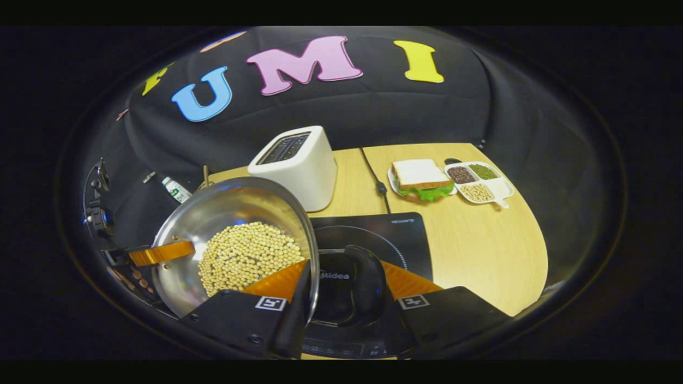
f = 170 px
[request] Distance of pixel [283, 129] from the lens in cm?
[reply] 67.0
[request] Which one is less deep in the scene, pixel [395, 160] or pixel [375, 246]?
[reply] pixel [375, 246]
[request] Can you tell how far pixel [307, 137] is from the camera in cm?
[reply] 30.2
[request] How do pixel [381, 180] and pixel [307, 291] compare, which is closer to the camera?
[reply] pixel [307, 291]
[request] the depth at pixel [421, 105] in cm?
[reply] 53.5
